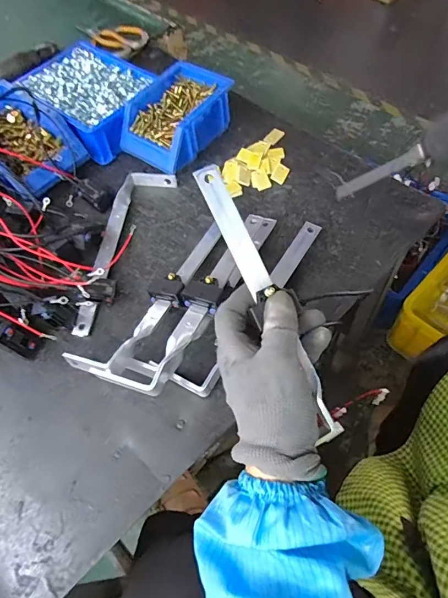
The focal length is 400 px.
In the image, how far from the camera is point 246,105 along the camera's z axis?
631 millimetres

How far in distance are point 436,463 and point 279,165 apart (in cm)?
48.0

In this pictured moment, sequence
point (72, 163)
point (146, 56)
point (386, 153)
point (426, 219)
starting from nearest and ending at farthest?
point (426, 219), point (72, 163), point (146, 56), point (386, 153)

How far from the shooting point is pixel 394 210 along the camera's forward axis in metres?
0.51

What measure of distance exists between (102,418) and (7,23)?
912 mm

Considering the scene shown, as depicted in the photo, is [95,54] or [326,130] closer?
[95,54]

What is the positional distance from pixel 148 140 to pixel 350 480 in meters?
0.58

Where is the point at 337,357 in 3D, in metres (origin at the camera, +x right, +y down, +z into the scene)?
(0.265, 0.136, 0.934)

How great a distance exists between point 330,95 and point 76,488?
6.576 feet

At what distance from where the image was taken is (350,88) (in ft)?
6.22

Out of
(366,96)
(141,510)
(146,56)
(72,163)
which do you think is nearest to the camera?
(141,510)

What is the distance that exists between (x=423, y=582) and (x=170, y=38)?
92.2 cm

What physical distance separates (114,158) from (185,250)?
0.21 m

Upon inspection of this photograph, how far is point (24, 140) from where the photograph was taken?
1.941ft

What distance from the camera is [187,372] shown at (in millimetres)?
424

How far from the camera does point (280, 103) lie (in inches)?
78.14

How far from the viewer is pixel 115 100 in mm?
590

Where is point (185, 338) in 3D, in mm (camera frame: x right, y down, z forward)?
(-38, 39, 394)

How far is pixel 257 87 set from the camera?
2071 mm

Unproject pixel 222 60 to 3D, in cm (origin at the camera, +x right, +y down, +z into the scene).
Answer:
(-0.7, -130.0, 217.5)

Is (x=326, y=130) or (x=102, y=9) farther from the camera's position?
(x=326, y=130)

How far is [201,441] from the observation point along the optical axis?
38.6 cm

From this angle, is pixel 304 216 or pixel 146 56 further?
pixel 146 56
